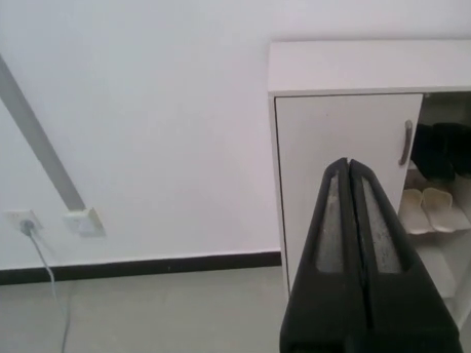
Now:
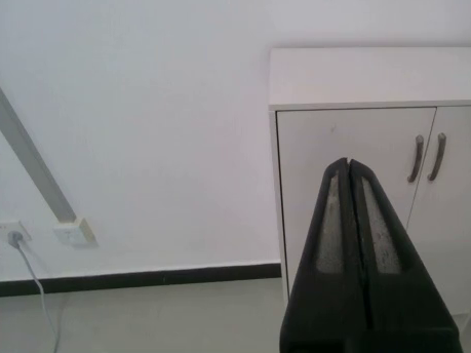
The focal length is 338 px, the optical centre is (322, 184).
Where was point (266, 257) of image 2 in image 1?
[266, 245]
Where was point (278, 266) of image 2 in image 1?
[278, 254]
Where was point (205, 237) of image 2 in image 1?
[208, 226]
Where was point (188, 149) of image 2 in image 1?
[192, 139]
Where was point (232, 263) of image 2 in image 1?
[234, 251]
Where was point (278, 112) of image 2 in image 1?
[277, 98]
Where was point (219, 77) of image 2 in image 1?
[221, 70]
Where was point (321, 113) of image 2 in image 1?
[317, 99]
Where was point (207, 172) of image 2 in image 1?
[210, 162]
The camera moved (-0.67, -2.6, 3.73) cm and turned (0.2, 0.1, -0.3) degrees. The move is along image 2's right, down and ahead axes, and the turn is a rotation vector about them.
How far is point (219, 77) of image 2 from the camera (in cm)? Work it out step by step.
In image 1: (221, 70)
Lens distortion: small
With the camera's turn undone = (221, 70) rotated by (-0.2, -0.1, 0.3) degrees = (221, 71)
Shift in y = 71 - 77 = -6 px, too small to triangulate
Estimated depth ≈ 69.4 cm
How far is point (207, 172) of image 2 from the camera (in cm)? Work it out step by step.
In image 1: (210, 162)
Lens distortion: small
With the camera's turn undone = (210, 162) rotated by (-0.2, -0.1, 0.3) degrees = (209, 163)
Shift in y = 163 - 172 = -9 px, too small to triangulate
Estimated depth ≈ 83.3 cm
